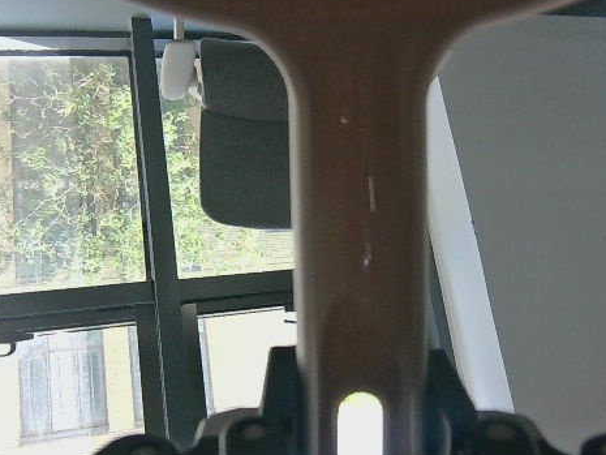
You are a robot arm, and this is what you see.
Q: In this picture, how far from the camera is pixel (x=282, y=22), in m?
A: Estimated at 0.138 metres.
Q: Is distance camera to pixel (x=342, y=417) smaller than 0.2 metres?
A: Yep
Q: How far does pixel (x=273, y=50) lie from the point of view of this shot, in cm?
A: That's 13.9 centimetres.
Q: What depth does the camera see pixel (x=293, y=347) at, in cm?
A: Close to 14.8 centimetres.
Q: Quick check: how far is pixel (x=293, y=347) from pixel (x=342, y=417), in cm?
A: The distance is about 2.3 centimetres.
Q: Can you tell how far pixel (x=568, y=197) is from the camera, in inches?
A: The camera is 53.0 inches from pixel (x=568, y=197).
